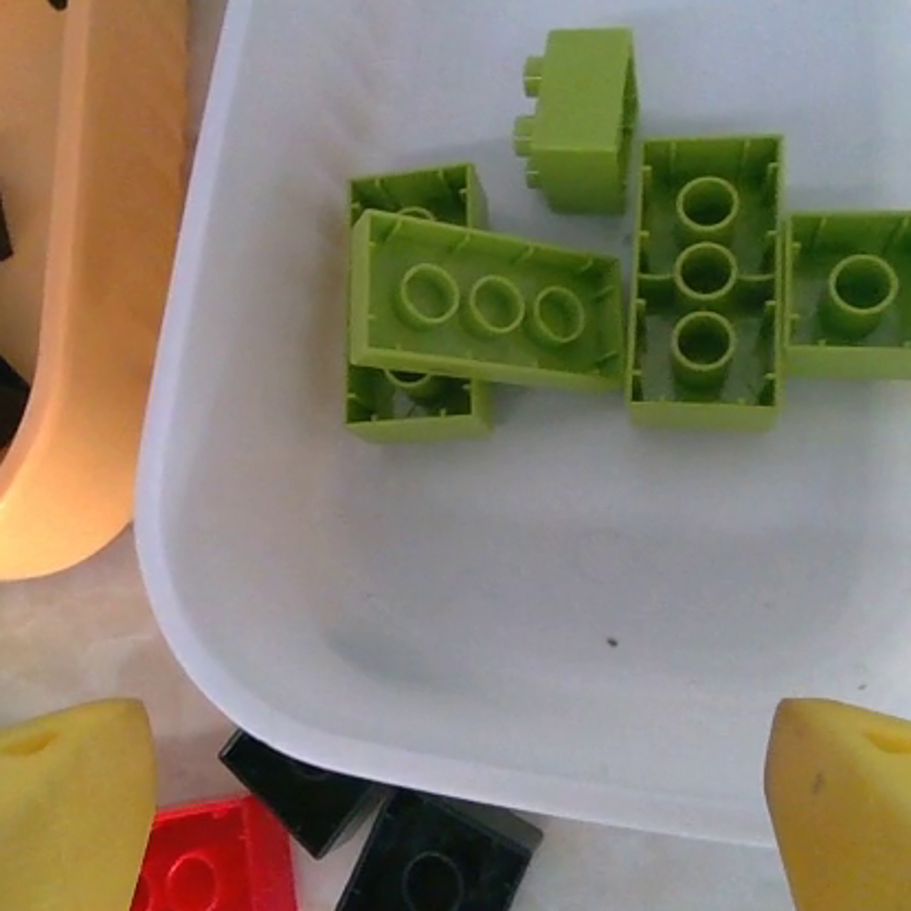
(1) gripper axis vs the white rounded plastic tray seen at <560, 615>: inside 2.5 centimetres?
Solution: no
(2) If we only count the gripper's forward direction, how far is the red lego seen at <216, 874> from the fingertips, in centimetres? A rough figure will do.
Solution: Estimated 5 centimetres.
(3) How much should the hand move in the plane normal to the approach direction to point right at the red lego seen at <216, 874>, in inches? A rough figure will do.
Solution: It's 2 inches to the left and 4 inches down in the gripper's frame.
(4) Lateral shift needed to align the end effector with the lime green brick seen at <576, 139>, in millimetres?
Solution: 26 millimetres to the right, approximately.
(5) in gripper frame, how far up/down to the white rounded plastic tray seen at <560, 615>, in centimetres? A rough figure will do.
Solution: You'd move 6 centimetres down.
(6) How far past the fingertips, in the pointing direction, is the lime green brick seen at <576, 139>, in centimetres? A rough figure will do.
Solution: About 13 centimetres along the axis.
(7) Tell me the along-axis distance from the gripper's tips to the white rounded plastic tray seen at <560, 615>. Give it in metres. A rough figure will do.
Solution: About 0.09 metres.
